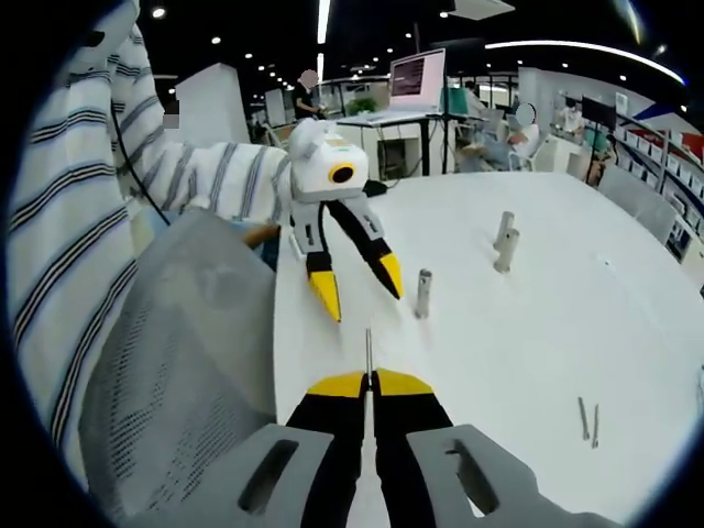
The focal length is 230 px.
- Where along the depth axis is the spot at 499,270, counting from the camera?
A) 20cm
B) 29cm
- B
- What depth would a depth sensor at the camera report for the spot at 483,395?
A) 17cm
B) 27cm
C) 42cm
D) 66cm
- A
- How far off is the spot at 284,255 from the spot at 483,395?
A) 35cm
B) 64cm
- A
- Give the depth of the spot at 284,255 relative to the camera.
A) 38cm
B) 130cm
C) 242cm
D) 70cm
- A
